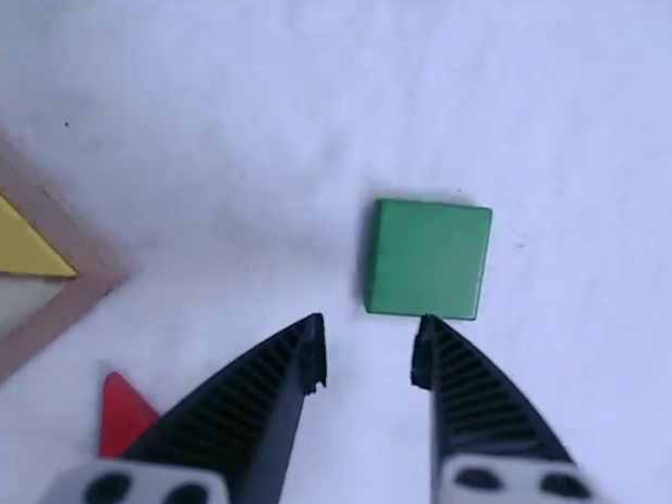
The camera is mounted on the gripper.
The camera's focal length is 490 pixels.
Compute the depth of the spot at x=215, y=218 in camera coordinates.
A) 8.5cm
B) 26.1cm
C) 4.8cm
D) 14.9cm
D
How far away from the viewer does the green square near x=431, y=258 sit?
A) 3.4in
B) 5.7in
B
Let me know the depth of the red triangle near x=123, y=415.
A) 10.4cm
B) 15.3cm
B
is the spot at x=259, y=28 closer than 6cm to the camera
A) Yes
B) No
B
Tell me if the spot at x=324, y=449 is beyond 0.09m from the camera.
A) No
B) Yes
B
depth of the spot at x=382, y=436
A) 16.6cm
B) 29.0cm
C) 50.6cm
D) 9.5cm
A
